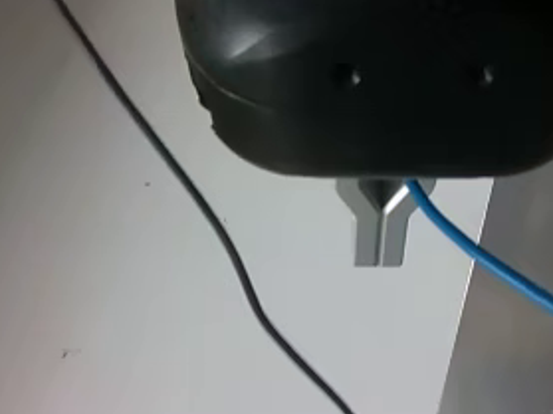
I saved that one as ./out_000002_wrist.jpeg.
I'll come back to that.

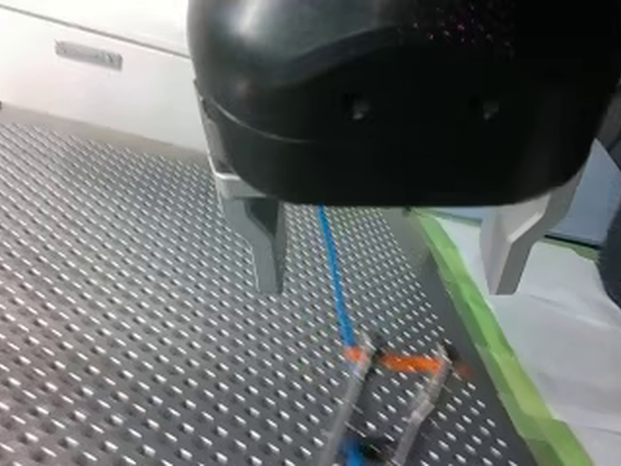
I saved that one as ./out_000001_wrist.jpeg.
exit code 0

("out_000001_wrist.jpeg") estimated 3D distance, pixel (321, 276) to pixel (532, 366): 21.2 centimetres
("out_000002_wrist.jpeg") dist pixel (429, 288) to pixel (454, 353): 3.6 centimetres
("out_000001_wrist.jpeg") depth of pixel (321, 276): 56.7 centimetres
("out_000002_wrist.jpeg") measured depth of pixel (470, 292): 28.6 centimetres
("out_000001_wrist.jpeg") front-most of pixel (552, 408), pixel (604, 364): Pixel (552, 408)
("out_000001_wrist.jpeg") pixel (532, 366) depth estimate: 52.7 centimetres
